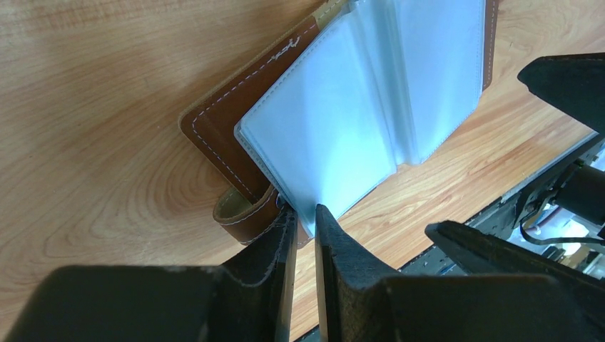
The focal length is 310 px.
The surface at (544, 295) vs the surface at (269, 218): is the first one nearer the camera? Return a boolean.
True
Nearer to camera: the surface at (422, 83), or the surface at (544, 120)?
the surface at (422, 83)
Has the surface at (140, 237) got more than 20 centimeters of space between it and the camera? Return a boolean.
False
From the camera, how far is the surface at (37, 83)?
7.7 centimeters or so.
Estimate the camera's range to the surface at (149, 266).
It's about 3.4 centimeters away.
